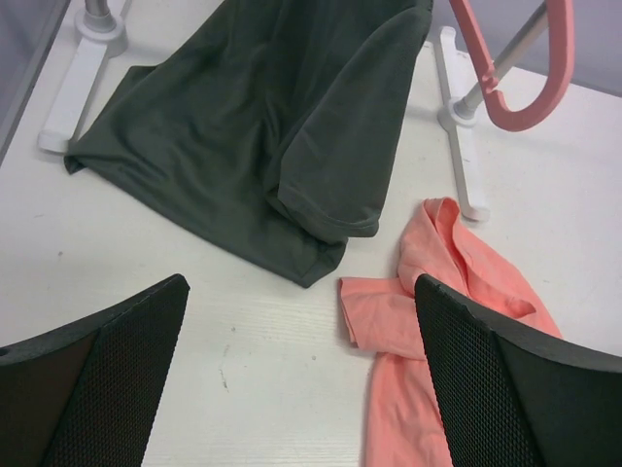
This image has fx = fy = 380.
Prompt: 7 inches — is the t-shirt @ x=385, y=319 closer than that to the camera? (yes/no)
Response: no

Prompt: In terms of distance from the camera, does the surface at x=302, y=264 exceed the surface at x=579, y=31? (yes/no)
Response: no

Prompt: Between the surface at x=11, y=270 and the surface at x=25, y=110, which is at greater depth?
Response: the surface at x=25, y=110

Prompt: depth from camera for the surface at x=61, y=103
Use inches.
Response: 16.7 inches

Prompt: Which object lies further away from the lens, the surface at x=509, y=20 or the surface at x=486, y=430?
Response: the surface at x=509, y=20

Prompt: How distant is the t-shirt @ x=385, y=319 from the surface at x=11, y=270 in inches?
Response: 15.2 inches

